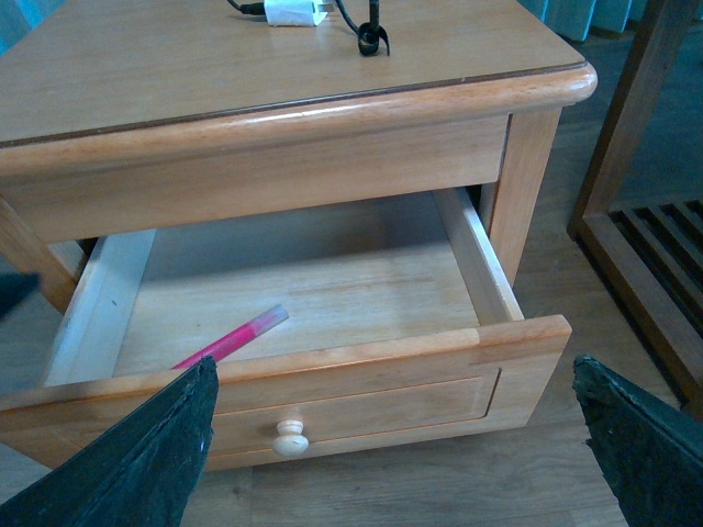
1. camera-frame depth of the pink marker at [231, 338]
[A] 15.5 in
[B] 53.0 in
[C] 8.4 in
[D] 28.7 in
[A]
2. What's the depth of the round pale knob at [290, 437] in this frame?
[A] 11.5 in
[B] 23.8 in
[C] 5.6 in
[A]
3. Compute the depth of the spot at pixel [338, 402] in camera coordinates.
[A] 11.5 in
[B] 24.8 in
[A]
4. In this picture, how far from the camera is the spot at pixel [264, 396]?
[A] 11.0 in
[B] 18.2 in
[A]
